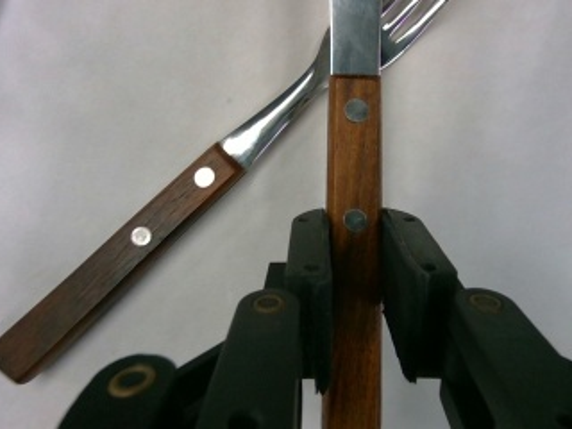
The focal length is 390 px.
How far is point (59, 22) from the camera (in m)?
0.129
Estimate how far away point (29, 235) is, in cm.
12.8
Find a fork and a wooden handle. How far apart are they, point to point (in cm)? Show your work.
Fork: at (27, 347), depth ≈ 11.9 cm
Wooden handle: at (61, 317), depth ≈ 11.9 cm
Offset in the image plane ≈ 1.4 cm
Depth offset = 11.9 - 11.9 = 0.0 cm
Distance = √(offset in the image plane² + depth offset²) = √(1.4² + 0.0²) = 1.4 cm
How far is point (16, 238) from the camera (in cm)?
12.8
